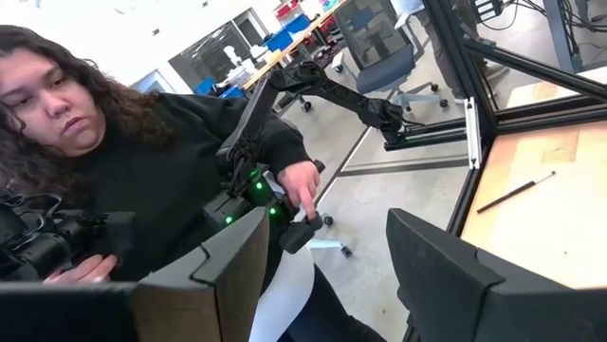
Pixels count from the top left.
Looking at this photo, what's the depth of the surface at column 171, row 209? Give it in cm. As far as I can tell, the surface at column 171, row 209 is 51.9 centimetres from the camera.
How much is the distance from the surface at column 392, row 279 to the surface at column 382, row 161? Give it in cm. The surface at column 392, row 279 and the surface at column 382, row 161 sit about 112.7 centimetres from each other.
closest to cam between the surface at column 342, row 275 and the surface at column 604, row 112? Between the surface at column 342, row 275 and the surface at column 604, row 112, the lens is nearest to the surface at column 604, row 112.
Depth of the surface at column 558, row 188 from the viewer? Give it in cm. From the viewpoint of this photo, the surface at column 558, row 188 is 49.9 centimetres away.
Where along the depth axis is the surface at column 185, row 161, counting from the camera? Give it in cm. The surface at column 185, row 161 is at a depth of 56.0 centimetres.
